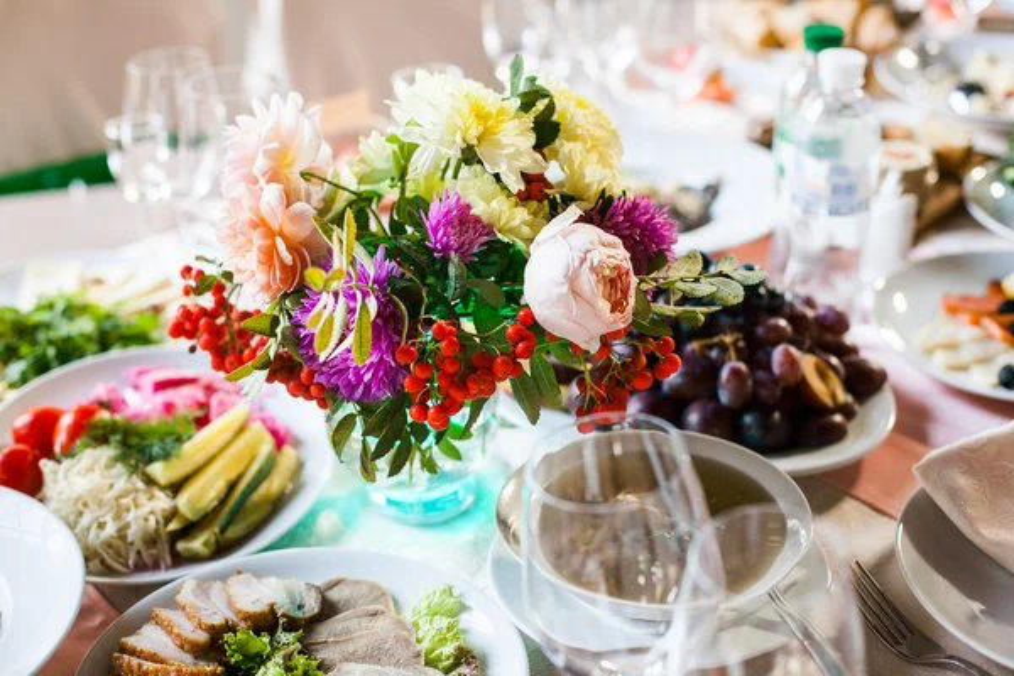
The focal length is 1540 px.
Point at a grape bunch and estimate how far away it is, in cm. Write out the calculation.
Position in the image: (766, 376)
Endpoints: (631, 399), (877, 365)
Size in pixels = √((877 - 631)² + (399 - 365)²) = 248 px
Real size ≈ 17.4 cm
Distance from the camera = focal length × real size / size in pixels = 1540 × 17.4 / 248 = 108.0 cm
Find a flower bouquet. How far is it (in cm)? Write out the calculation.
Position in the image: (443, 267)
Endpoints: (185, 272), (757, 272)
Size in pixels = 757 - 185 = 572 px
Real size ≈ 33.2 cm
Distance from the camera = focal length × real size / size in pixels = 1540 × 33.2 / 572 = 89.4 cm
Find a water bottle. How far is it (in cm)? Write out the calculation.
Position in the image: (830, 179)
Endpoints: (823, 301), (844, 51)
Size in pixels = √((844 - 823)² + (301 - 51)²) = 251 px
Real size ≈ 21.4 cm
Distance from the camera = focal length × real size / size in pixels = 1540 × 21.4 / 251 = 131.3 cm
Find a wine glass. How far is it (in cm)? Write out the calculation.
Position in the image: (163, 98)
Endpoints: (159, 48), (169, 198)
Size in pixels = √((169 - 159)² + (198 - 48)²) = 150 px
Real size ≈ 13.2 cm
Distance from the camera = focal length × real size / size in pixels = 1540 × 13.2 / 150 = 135.5 cm
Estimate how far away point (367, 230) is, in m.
0.920
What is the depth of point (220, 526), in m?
1.012
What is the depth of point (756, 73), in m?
1.766
